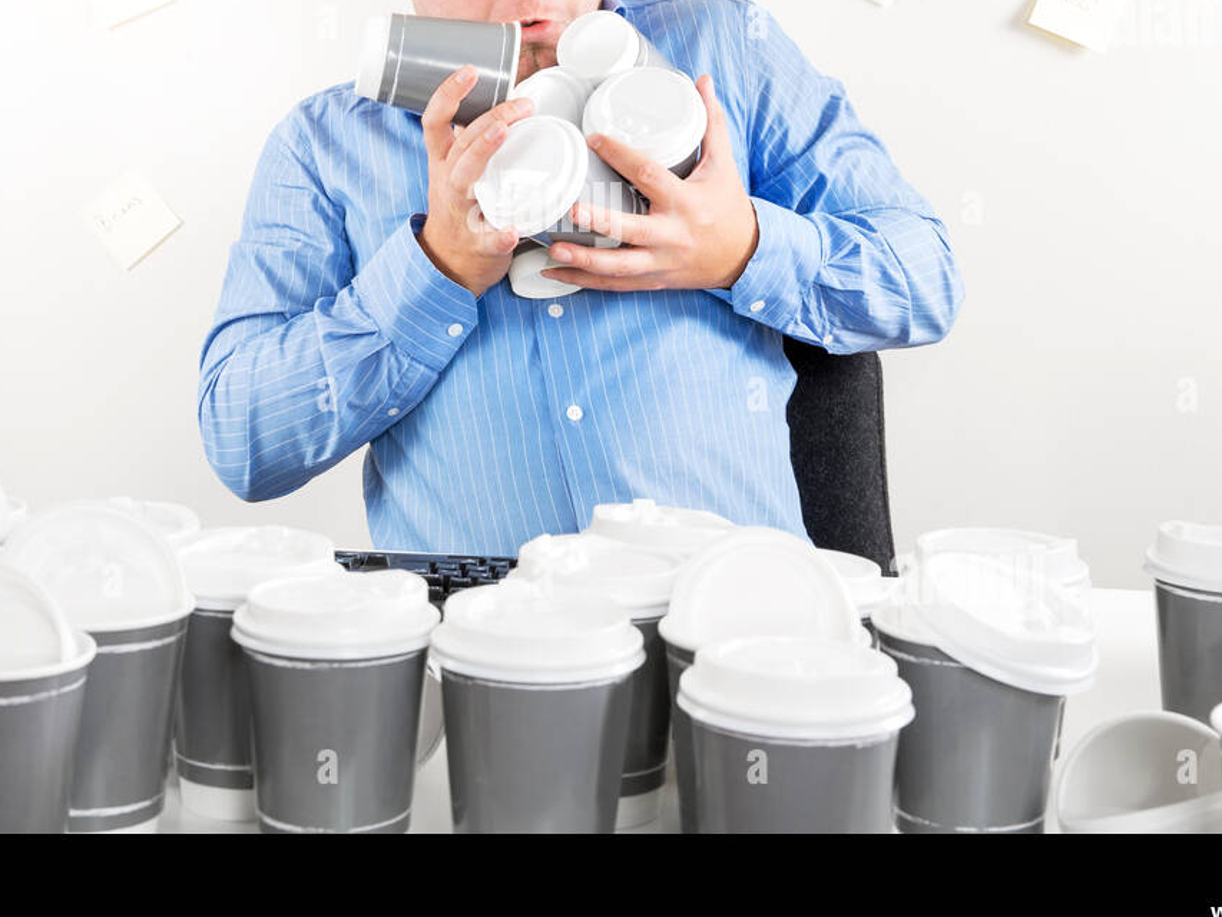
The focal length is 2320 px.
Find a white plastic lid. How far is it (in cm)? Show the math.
Position in the image: (797, 688)
Opposite edges: (681, 681), (911, 697)
Span in the image = sqrt((911 - 681)^2 + (697 - 681)^2) = 231 px
True span ≈ 9.6 cm
Depth = focal length * true span / span in the image = 2320 * 9.6 / 231 = 96.4 cm
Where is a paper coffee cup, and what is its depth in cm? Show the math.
Position in the image: (643, 612)
Opposite edges: (592, 533), (658, 813)
Span in the image = sqrt((658 - 592)^2 + (813 - 533)^2) = 288 px
True span ≈ 13.5 cm
Depth = focal length * true span / span in the image = 2320 * 13.5 / 288 = 108.8 cm
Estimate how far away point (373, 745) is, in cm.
103.2
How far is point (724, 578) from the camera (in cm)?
108.1
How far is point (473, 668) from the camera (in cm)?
100.6
